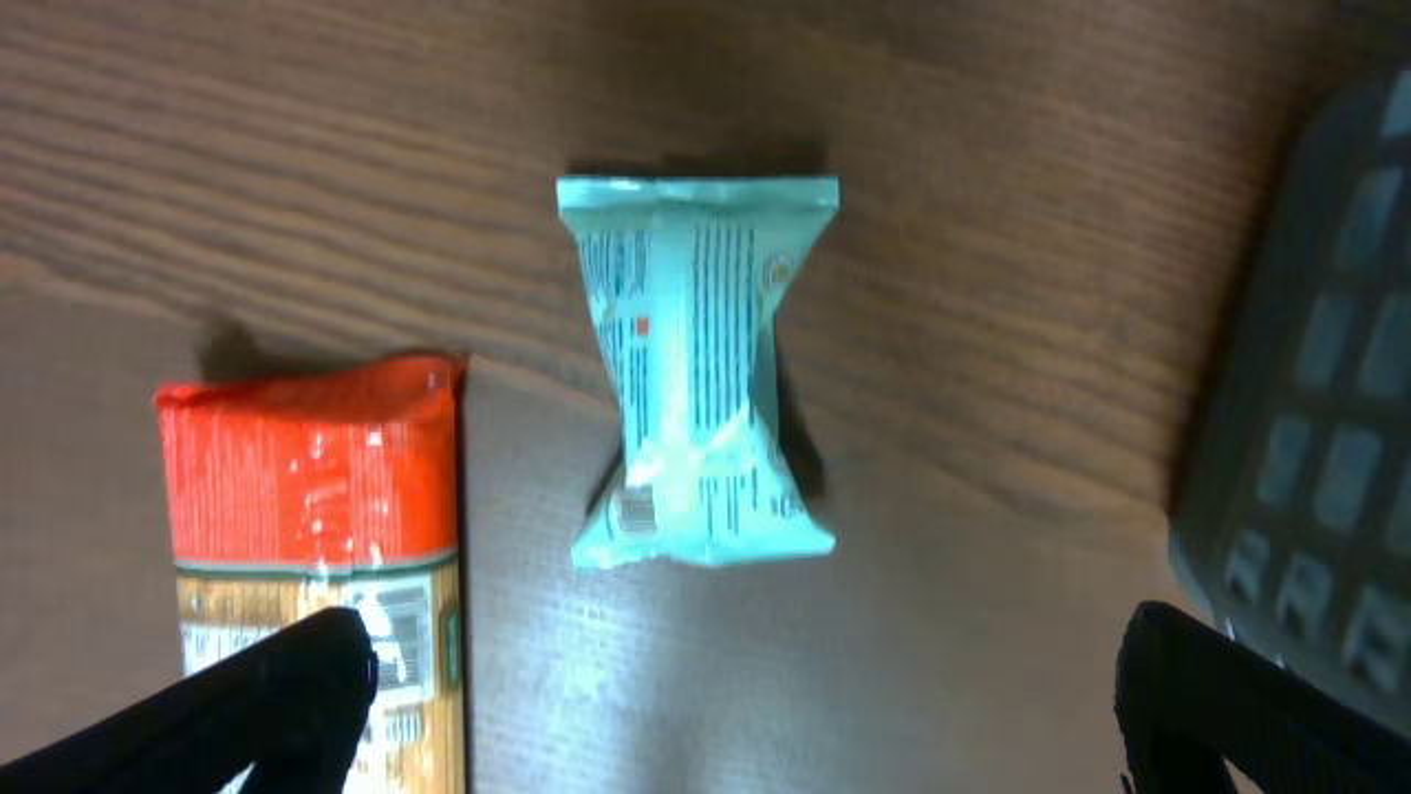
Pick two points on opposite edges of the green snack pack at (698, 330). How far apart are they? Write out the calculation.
Physical size ≈ 12.4 cm
Edges: (698, 179), (698, 563)
Size in the image = 563 − 179 = 384 px
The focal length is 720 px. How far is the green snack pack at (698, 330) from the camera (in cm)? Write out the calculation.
Depth = focal length × physical size / size in the image = 720 × 12.4 / 384 = 23.2 cm
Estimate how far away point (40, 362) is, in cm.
25.3
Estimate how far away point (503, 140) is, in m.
0.25
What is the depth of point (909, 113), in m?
0.25
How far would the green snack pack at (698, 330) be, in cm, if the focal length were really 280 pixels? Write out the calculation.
Depth = focal length × physical size / size in the image = 280 × 12.4 / 384 = 9.0 cm
